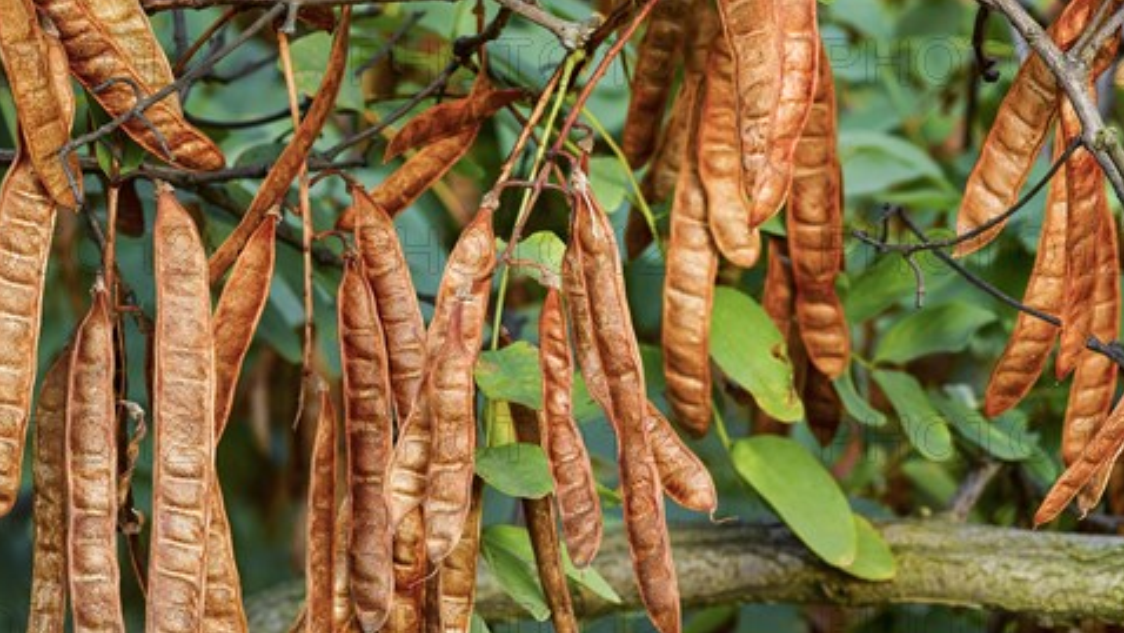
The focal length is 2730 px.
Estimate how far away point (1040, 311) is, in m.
0.53
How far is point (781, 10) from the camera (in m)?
0.47
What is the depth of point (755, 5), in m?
0.49
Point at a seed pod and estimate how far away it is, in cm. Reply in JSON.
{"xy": [177, 476], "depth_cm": 46.4}
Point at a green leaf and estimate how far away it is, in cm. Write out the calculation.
Location: (753, 354)
Opposite edges: (718, 288), (793, 422)
Apparent size = √((793 - 718)² + (422 - 288)²) = 154 px
Actual size ≈ 3.2 cm
Distance from the camera = focal length × actual size / apparent size = 2730 × 3.2 / 154 = 56.7 cm
